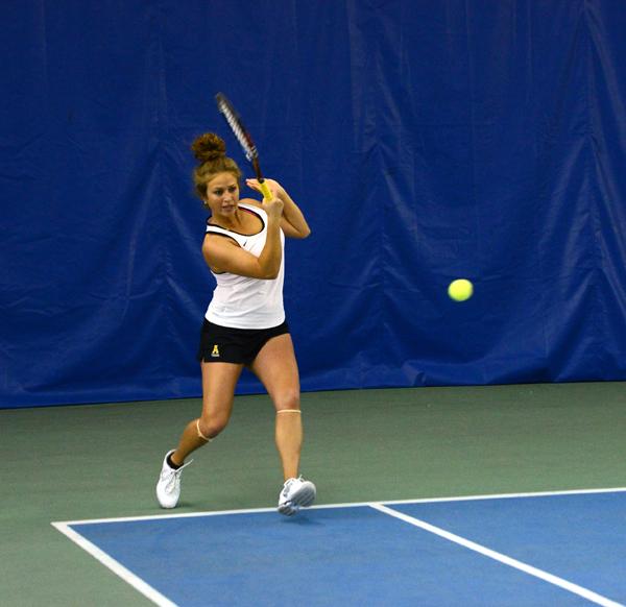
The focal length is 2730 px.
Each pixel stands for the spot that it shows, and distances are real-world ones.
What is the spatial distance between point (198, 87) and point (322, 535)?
9020 mm

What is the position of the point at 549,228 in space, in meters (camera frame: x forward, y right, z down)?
(19.61, 1.70, -0.54)

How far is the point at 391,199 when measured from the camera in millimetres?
19203

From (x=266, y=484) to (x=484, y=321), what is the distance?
745 centimetres

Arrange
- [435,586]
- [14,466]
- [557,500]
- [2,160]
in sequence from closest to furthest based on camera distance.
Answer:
[435,586] → [557,500] → [14,466] → [2,160]

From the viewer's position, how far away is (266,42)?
741 inches

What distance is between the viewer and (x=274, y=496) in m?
11.7

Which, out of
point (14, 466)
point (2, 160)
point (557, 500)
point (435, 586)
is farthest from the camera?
point (2, 160)

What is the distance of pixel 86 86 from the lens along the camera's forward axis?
18.3 m

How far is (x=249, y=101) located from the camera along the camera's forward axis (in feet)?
61.7

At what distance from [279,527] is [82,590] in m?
1.90

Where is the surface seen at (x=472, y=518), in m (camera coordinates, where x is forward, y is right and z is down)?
(10.38, 0.60, 0.82)

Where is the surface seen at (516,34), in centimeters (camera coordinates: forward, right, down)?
(1953, 146, -192)

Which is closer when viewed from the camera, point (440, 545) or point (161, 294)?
point (440, 545)

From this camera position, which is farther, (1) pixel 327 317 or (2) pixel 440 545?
(1) pixel 327 317

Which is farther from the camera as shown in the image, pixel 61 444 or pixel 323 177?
pixel 323 177

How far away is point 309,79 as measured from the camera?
19.0m

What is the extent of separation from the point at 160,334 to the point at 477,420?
3.15 m

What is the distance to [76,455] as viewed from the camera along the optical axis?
47.3 ft

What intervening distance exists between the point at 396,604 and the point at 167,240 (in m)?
10.8

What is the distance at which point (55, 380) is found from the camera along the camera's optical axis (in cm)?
1853

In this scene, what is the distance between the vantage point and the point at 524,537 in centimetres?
969

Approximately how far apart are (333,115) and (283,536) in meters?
9.38
